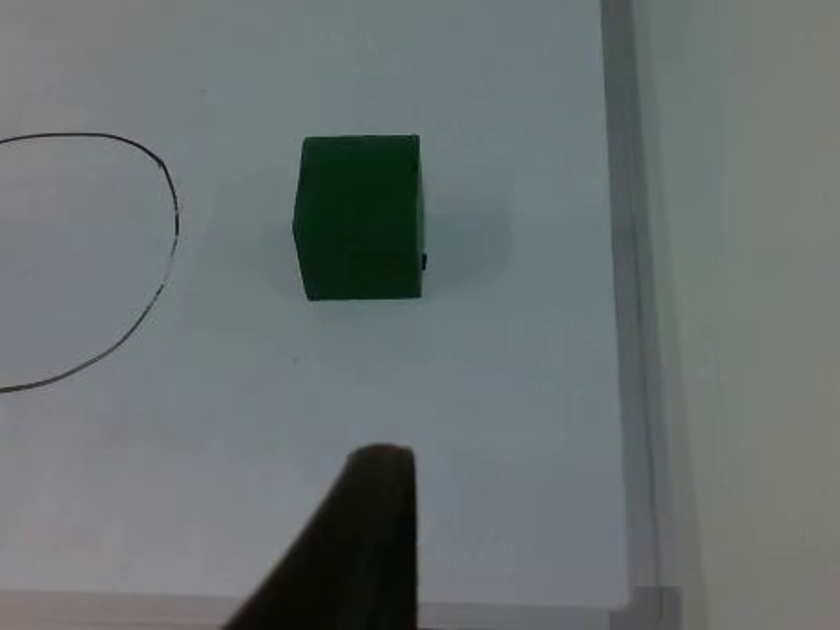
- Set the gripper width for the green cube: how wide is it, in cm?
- 5 centimetres
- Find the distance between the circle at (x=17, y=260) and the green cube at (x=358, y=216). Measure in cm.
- 17 centimetres
